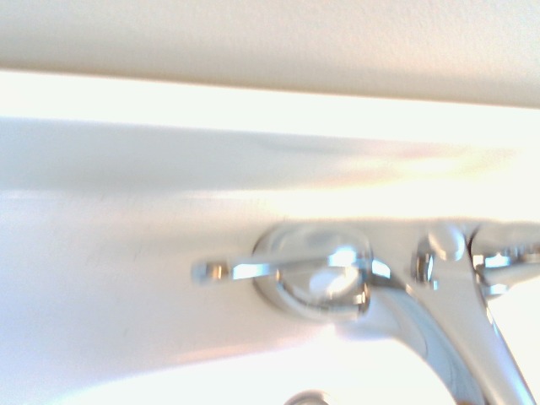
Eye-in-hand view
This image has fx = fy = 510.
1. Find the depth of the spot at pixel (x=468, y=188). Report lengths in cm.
roughly 27.0 cm
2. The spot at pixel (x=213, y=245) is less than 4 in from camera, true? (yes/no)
no
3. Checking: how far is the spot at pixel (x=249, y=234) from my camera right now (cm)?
roughly 23.7 cm
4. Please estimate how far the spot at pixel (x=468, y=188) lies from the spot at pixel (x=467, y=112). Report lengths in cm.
roughly 7.3 cm
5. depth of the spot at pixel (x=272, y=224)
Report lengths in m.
roughly 0.242 m
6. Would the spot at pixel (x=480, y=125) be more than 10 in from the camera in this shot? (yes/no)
no
